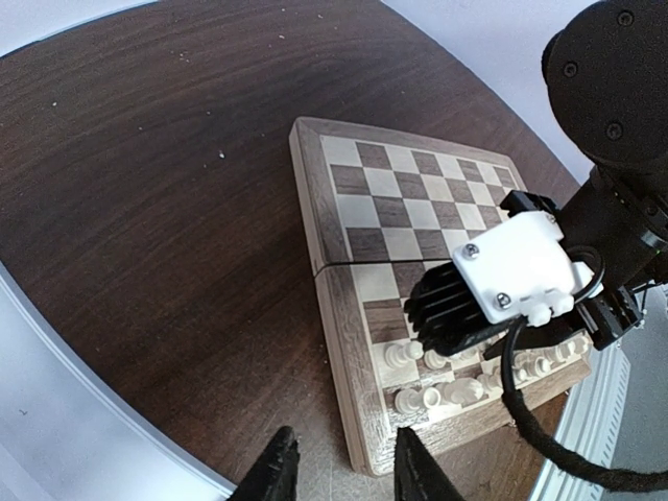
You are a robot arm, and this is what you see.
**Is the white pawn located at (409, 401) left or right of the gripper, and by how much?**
For the white pawn located at (409, 401): 1.6 in to the right.

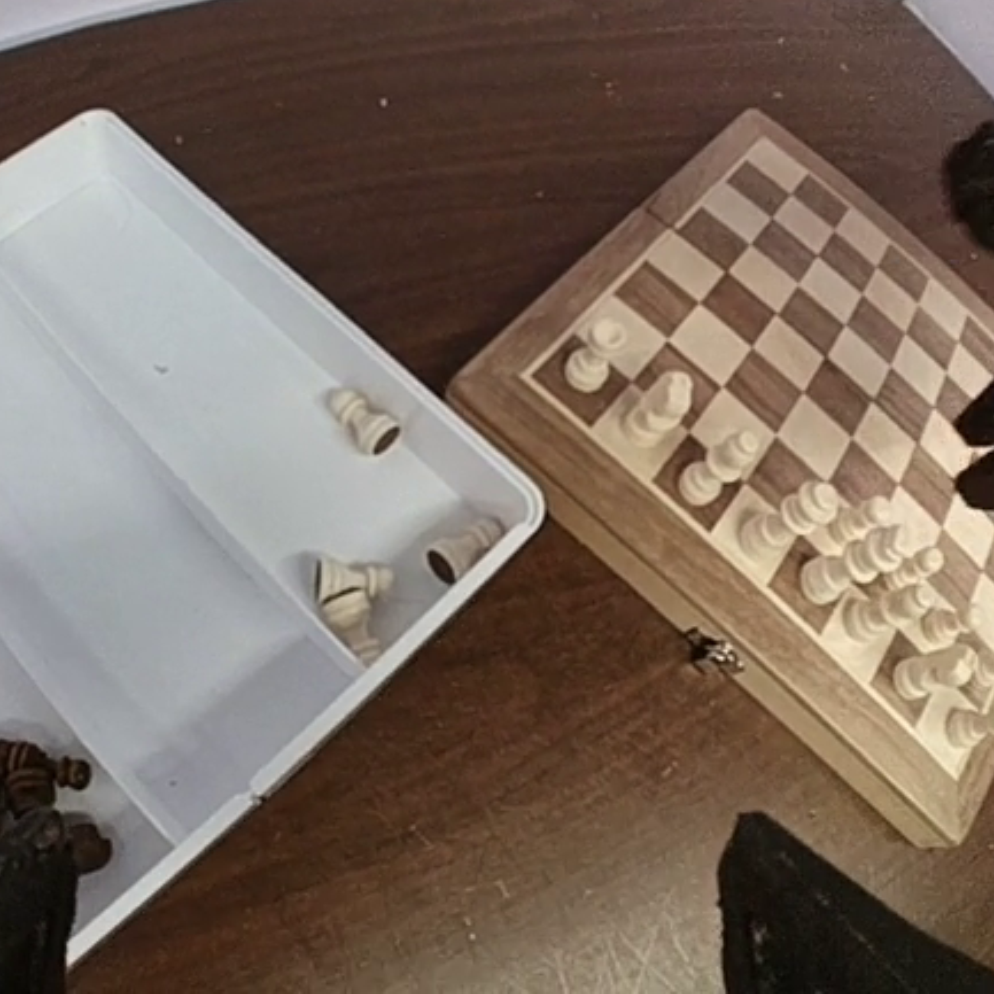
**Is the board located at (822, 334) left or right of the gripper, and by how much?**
For the board located at (822, 334): 7.8 in to the right.

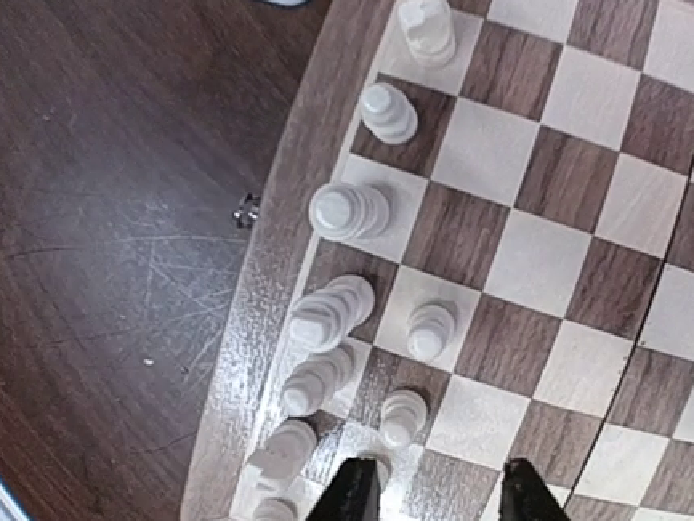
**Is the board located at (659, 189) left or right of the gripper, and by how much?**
For the board located at (659, 189): 3.2 in to the right.

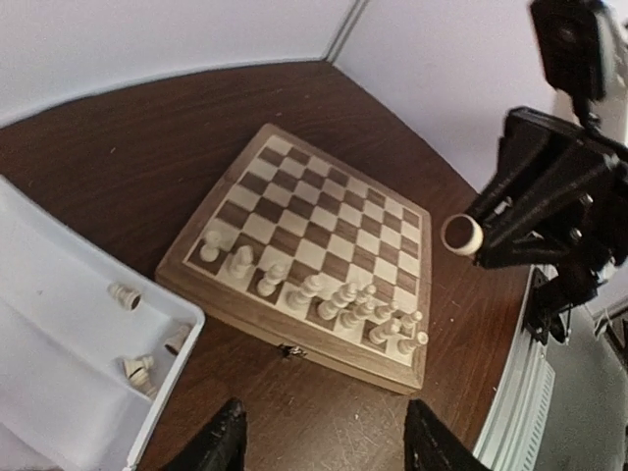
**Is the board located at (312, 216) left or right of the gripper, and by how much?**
For the board located at (312, 216): 0.7 in to the left.

